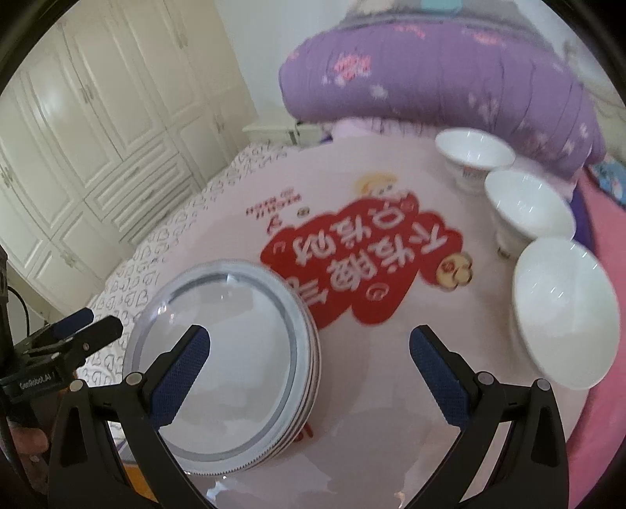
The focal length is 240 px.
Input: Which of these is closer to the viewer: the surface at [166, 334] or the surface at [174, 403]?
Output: The surface at [174, 403]
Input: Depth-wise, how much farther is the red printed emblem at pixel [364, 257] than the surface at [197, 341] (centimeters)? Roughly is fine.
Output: 15 cm
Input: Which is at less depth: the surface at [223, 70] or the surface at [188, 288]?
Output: The surface at [188, 288]
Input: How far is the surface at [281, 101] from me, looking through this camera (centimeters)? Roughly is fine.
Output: 154 cm
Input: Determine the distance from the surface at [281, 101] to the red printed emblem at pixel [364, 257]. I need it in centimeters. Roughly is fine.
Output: 176 cm
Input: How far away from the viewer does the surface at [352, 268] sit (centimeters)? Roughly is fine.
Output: 24 cm
